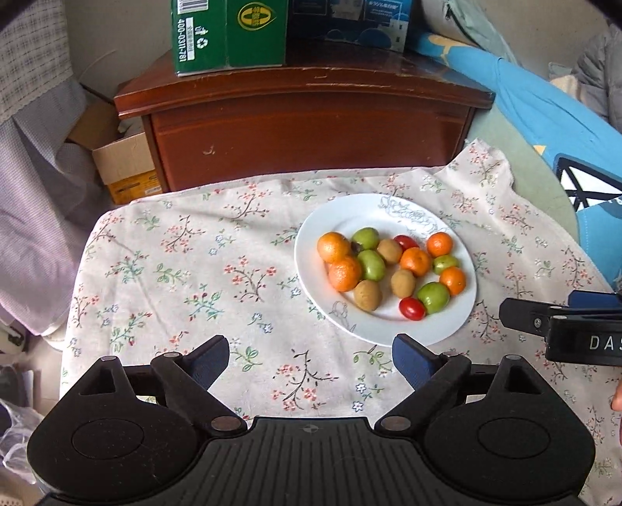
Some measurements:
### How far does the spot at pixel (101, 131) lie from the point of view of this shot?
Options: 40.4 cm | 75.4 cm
40.4 cm

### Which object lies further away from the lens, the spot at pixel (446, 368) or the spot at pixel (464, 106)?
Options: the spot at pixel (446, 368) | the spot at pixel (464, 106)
the spot at pixel (464, 106)

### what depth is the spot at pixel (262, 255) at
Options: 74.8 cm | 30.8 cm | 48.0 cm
30.8 cm

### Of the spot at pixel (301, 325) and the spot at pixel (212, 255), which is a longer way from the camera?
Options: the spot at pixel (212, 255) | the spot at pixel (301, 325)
the spot at pixel (212, 255)

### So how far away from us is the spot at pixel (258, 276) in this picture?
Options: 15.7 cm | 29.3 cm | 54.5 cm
29.3 cm

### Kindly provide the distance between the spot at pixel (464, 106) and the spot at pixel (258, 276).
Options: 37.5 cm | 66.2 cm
37.5 cm

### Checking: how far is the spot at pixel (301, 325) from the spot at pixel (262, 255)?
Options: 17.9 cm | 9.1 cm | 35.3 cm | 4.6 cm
9.1 cm

